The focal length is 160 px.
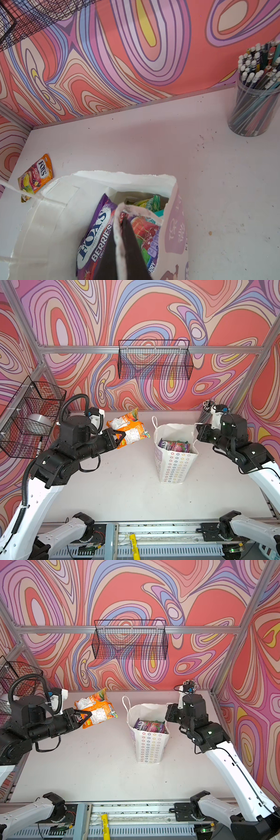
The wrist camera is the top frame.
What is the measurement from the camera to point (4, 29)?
42.3 centimetres

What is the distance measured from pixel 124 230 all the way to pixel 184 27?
490 millimetres

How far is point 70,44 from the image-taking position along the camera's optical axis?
0.467 meters

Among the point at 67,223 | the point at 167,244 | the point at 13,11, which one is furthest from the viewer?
the point at 13,11

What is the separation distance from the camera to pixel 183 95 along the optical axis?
1.903ft

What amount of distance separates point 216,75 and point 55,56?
1.743ft

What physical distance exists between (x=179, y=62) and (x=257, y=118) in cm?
25.5

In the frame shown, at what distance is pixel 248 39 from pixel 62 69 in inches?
22.29

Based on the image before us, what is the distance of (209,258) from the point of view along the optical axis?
0.340 m

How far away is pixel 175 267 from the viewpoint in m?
0.176

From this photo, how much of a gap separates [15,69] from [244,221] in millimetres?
821

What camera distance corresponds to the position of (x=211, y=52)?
480 millimetres

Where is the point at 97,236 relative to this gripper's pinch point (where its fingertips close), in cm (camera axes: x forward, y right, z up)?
(16.5, -5.8, -10.3)

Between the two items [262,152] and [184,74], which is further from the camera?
[184,74]

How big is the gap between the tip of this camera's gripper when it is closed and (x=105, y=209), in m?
0.203

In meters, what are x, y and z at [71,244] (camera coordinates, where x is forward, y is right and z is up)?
(0.268, -0.124, -0.176)

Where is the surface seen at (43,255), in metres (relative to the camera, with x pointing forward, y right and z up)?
(0.226, -0.151, -0.169)

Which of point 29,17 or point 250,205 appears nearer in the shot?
point 250,205

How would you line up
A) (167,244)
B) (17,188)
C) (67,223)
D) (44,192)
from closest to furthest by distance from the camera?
(167,244) < (44,192) < (67,223) < (17,188)

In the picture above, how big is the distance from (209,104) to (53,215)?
499 mm

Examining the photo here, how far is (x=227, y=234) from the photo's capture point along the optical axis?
13.86 inches

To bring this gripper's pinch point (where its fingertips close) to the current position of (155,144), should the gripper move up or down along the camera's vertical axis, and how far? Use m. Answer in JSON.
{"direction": "up", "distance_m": 0.038}

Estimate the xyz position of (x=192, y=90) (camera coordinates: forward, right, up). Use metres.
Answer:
(0.583, 0.178, 0.165)

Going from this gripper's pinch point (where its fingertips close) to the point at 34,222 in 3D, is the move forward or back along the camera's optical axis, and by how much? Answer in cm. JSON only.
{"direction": "forward", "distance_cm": 12.4}

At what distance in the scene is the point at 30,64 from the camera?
0.521 metres

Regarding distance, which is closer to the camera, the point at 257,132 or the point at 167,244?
the point at 167,244

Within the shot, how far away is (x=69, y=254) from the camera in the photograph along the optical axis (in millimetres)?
265
